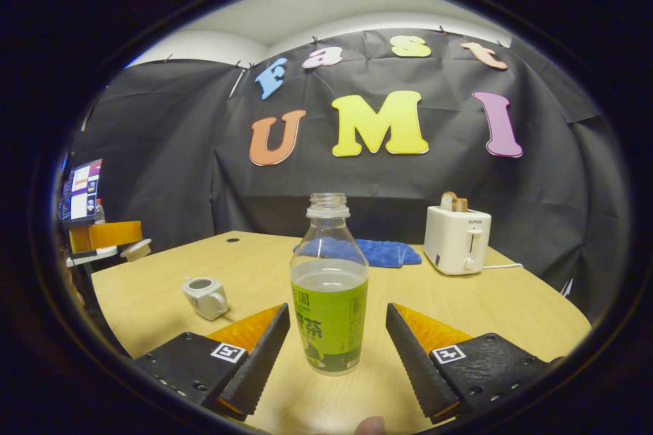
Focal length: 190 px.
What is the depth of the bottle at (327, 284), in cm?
12.5
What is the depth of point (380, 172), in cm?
61.2
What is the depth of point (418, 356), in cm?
7.0
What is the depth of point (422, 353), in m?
0.070
